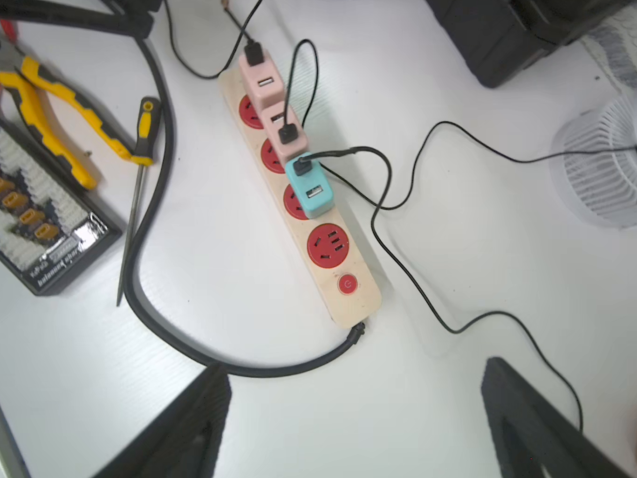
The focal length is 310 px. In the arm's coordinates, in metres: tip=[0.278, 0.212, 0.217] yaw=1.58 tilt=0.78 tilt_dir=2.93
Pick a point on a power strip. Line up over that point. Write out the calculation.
Power strip: pixel (322, 237)
Going straight down, the gripper lands at: (307, 326)
Gap right in the image: about 0.008 m
Gap up in the image: about 0.073 m
Image right, in the arm's axes = (cos(yaw), sin(yaw)) = (cos(1.58), sin(1.58)) = (-0.009, 1.000)
Image up, in the arm's axes = (-sin(yaw), cos(yaw)) = (-1.000, -0.009)
Move = gap right * image right + gap up * image up = 0.008 * (-0.009, 1.000) + 0.073 * (-1.000, -0.009) = (-0.073, 0.007) m
Goal = tip + move = (0.278, 0.212) + (-0.073, 0.007) = (0.205, 0.219) m
Length of the move = sqrt((-0.073)^2 + 0.007^2) = 0.073 m
Lined up already (within 0.02 m)? 0.073 >= 0.02, so no
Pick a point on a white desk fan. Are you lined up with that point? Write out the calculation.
White desk fan: pixel (624, 189)
Going straight down, the gripper lands at: (307, 326)
Gap right in the image: about 0.308 m
Gap up in the image: about 0.127 m
Image right, in the arm's axes = (cos(yaw), sin(yaw)) = (cos(1.58), sin(1.58)) = (-0.009, 1.000)
Image up, in the arm's axes = (-sin(yaw), cos(yaw)) = (-1.000, -0.009)
Move = gap right * image right + gap up * image up = 0.308 * (-0.009, 1.000) + 0.127 * (-1.000, -0.009) = (-0.130, 0.307) m
Goal = tip + move = (0.278, 0.212) + (-0.130, 0.307) = (0.148, 0.519) m
Length of the move = sqrt((-0.130)^2 + 0.307^2) = 0.333 m
Lined up (within 0.02 m)? 0.333 >= 0.02, so no
